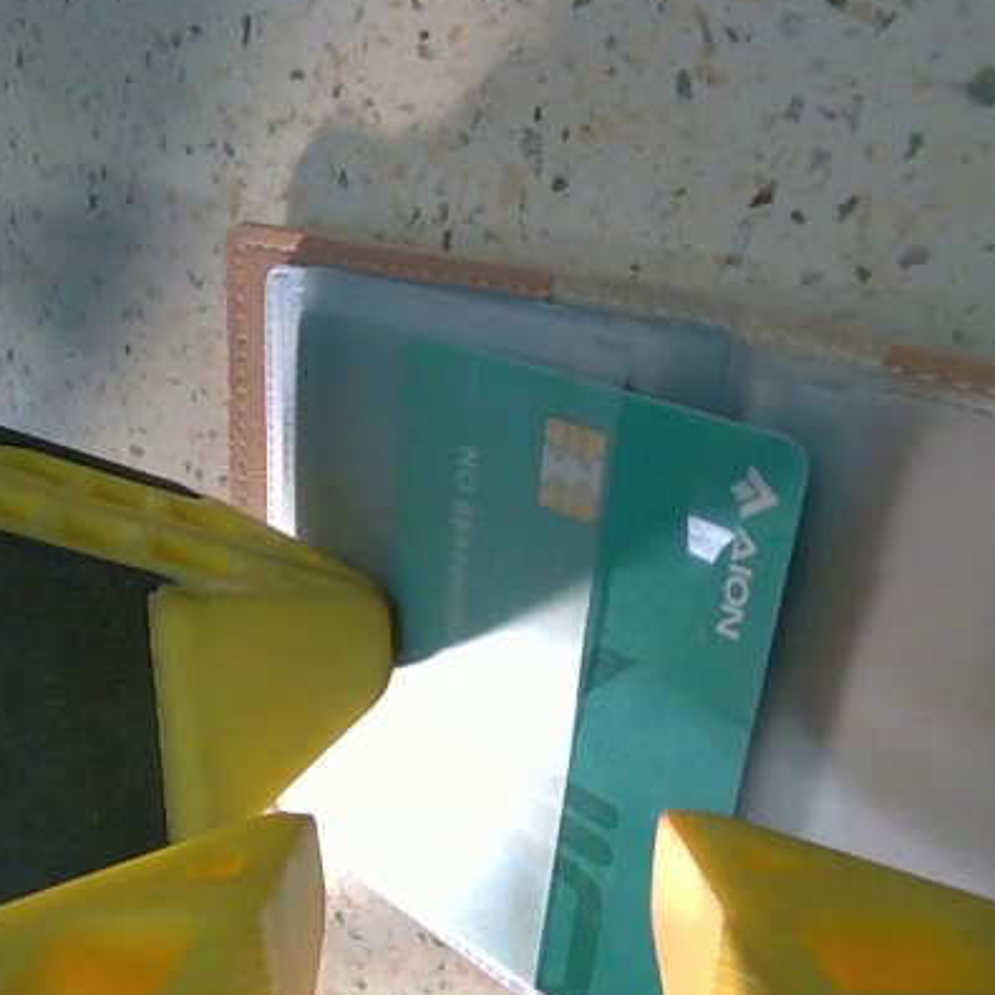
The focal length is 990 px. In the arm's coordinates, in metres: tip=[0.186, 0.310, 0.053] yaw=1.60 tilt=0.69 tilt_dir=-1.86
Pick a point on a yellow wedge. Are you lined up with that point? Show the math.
Yellow wedge: at (268, 663)
Where the gripper would land if it went straight down: (645, 737)
Offset right in the image ≈ -0.035 m
Offset up in the image ≈ 0.010 m
Image right, in the arm's axes = (cos(yaw), sin(yaw)) = (cos(1.60), sin(1.60)) = (-0.029, 1.000)
Image up, in the arm's axes = (-sin(yaw), cos(yaw)) = (-1.000, -0.029)
Move = offset right * image right + offset up * image up = -0.035 * (-0.029, 1.000) + 0.010 * (-1.000, -0.029) = (-0.009, -0.035) m
Goal = tip + move = (0.186, 0.310) + (-0.009, -0.035) = (0.177, 0.275) m
Distance to move = sqrt((-0.009)^2 + (-0.035)^2) = 0.036 m
Lined up (within 0.02 m)? 0.036 >= 0.02, so no
